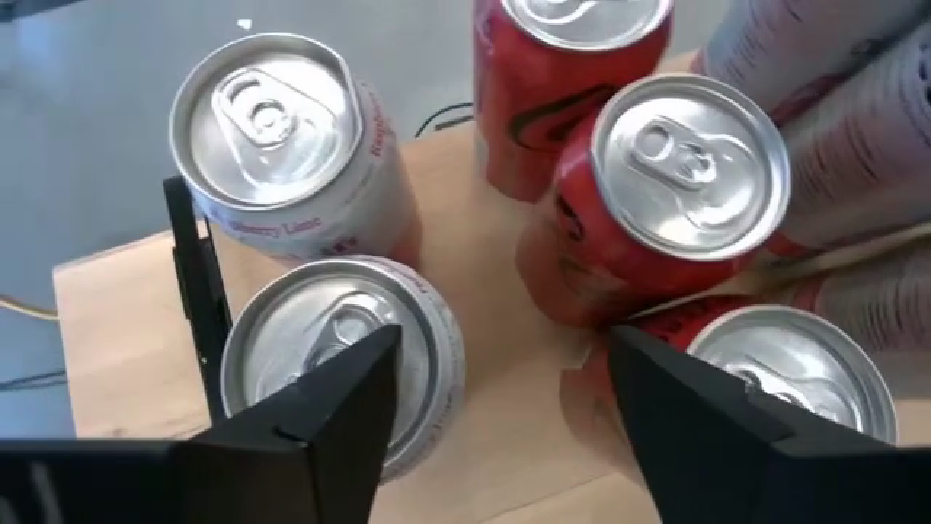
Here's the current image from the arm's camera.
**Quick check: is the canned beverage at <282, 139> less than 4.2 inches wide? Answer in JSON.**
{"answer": true}

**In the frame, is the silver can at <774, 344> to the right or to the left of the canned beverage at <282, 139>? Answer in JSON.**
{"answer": "right"}

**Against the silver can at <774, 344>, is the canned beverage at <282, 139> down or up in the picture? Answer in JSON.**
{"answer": "up"}

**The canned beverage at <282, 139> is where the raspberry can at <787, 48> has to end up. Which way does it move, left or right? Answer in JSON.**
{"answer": "left"}

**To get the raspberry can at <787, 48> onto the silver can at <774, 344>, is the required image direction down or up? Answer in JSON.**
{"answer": "down"}

